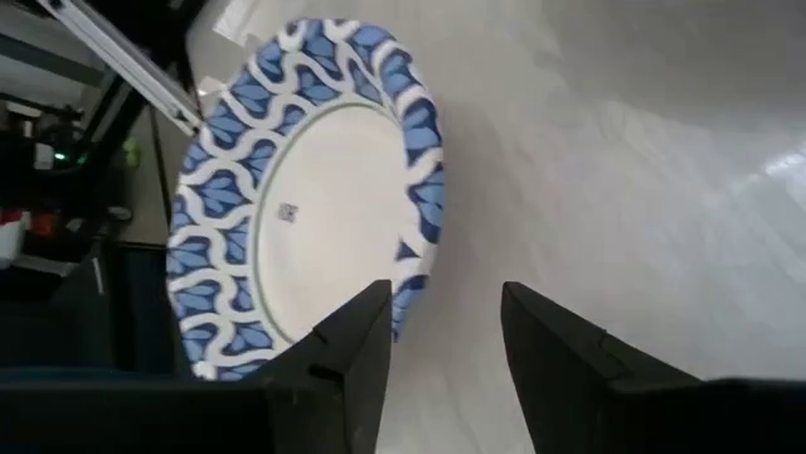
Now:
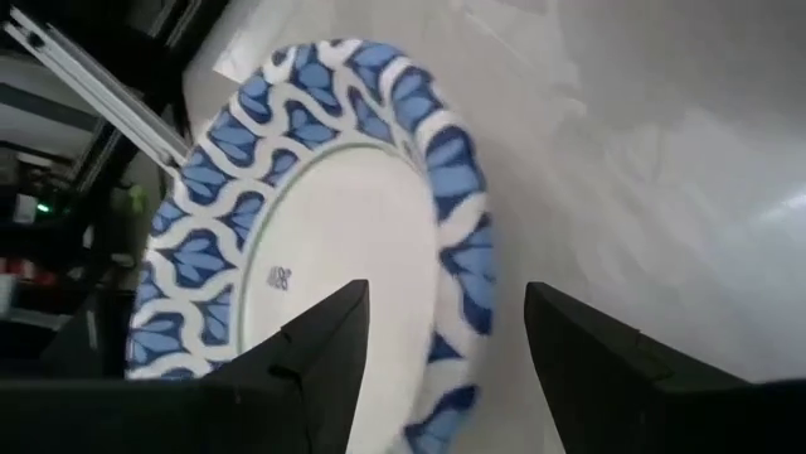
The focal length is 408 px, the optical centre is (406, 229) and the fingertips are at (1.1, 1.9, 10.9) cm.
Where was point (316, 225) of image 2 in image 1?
[318, 168]
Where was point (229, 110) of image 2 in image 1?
[248, 70]
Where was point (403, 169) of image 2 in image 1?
[389, 125]
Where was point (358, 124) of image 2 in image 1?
[355, 87]
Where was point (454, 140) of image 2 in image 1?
[422, 108]
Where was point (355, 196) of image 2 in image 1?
[351, 145]
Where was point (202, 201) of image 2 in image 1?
[224, 146]
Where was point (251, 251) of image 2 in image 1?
[264, 190]
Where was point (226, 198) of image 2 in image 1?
[244, 144]
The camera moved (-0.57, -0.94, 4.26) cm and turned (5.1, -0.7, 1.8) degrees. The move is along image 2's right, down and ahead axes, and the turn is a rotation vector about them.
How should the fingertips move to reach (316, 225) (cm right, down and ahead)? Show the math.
Same point in image 1: (318, 168)
Lens distortion: small
Corrected for the turn = (318, 168) rotated by (-5.1, 0.7, -1.8) degrees = (323, 208)
Shift in y = 208 - 225 = -17 px
Pixels from centre = 208 - 229 = -21 px
Depth = (focal length * move down - pixels from centre * move ahead) / shift = (408 * (-0.94) - (-21) * 4.26) / (-17) = (-383.52 - (-89.46)) / (-17) = -294.06 / (-17) = 17.3 cm
Right of the camera = (x - centre x) * depth / focal length = (316 - 406) * 17.3 / 408 = -3.8 cm
Down from the camera = (y - centre y) * depth / focal length = (225 - 229) * 17.3 / 408 = -0.2 cm
From the fingertips = (right, down, depth) - fingertips = (-3.8, -0.2, 17.3) - (1.1, 1.9, 10.9) = (-4.9, -2.1, 6.4) cm
Would closing now pinch that exact spot? no
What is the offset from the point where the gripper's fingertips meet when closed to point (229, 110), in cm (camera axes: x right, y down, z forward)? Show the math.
Same point in image 1: (248, 70)
Lens distortion: small
Corrected for the turn = (248, 70) rotated by (-5.1, 0.7, -1.8) degrees = (254, 116)
Shift in x = 254 - 229 = 25 px
Pixels from centre = 254 - 406 = -152 px
Depth = (focal length * move right - pixels from centre * move ahead) / shift = (408 * (-0.57) - (-152) * 4.26) / 25 = (-232.56 - (-647.52)) / 25 = 414.96 / 25 = 16.6 cm
Right of the camera = (x - centre x) * depth / focal length = (229 - 406) * 16.6 / 408 = -7.2 cm
Down from the camera = (y - centre y) * depth / focal length = (110 - 229) * 16.6 / 408 = -4.8 cm
From the fingertips = (right, down, depth) - fingertips = (-7.2, -4.8, 16.6) - (1.1, 1.9, 10.9) = (-8.3, -6.7, 5.7) cm
Would closing now pinch that exact spot? no
